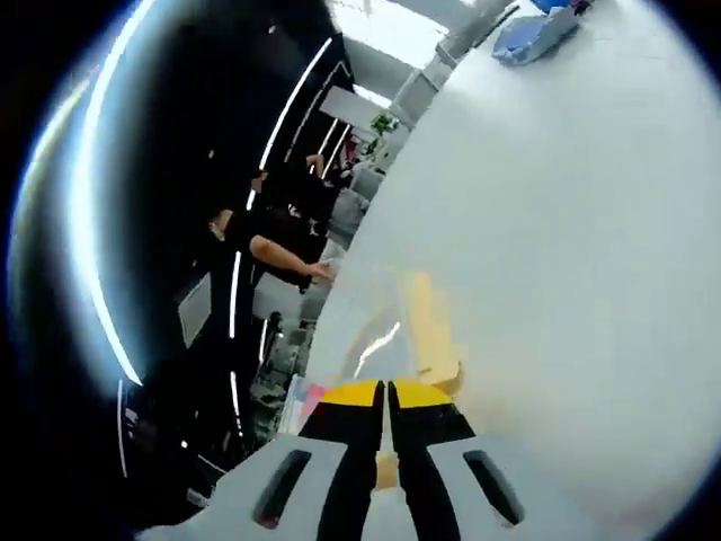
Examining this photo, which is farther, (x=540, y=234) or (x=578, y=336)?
(x=540, y=234)

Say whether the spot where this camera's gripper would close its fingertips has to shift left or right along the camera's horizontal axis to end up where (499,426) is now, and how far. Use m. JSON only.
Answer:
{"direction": "right", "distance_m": 0.055}

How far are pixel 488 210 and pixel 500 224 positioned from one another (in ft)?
0.108

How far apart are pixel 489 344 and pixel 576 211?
0.329 feet

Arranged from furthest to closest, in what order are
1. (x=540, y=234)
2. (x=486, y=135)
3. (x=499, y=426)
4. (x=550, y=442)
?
(x=486, y=135) > (x=540, y=234) > (x=499, y=426) > (x=550, y=442)

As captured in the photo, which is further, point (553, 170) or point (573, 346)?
point (553, 170)

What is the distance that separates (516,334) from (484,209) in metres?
0.131

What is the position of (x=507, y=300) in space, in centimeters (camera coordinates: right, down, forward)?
(8.2, 1.7, 14.1)

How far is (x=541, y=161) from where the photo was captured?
13.4 centimetres

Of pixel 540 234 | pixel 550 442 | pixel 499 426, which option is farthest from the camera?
pixel 540 234

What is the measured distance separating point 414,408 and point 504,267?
0.118m

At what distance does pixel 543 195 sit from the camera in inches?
5.02

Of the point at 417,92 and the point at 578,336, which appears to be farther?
the point at 417,92

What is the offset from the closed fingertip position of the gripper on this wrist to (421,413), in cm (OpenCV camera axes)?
(0.4, -0.1, -4.6)

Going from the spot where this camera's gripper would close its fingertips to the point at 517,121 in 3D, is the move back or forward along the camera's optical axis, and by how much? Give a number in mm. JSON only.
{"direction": "forward", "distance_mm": 46}

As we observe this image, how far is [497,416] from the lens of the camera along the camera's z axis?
0.356ft

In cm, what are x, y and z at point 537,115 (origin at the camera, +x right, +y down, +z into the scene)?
(13.6, -13.9, 14.0)

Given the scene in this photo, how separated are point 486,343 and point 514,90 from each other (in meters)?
0.277

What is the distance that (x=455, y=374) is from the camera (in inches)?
6.49

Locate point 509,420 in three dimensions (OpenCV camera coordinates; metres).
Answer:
(0.069, 0.080, 0.098)

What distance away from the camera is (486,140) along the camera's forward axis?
239 millimetres

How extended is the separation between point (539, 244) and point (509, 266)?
3.0 centimetres

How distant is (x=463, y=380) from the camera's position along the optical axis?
154mm

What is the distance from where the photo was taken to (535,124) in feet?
0.472

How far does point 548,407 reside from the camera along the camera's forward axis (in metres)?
0.079

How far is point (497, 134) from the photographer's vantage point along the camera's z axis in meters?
0.213

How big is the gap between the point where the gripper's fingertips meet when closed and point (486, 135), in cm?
28.2
